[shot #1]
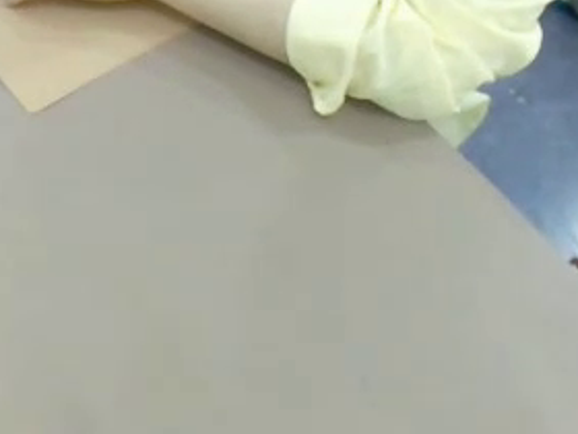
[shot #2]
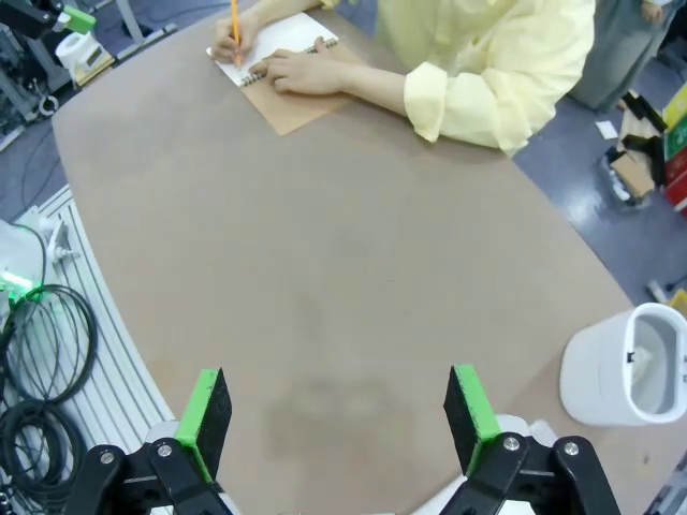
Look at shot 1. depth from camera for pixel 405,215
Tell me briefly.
0.580 metres from the camera.

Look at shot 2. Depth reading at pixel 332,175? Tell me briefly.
Roughly 0.534 metres.

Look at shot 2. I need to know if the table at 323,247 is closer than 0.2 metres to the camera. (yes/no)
no

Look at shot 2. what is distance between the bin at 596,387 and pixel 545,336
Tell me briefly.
Straight line: 0.115 metres.

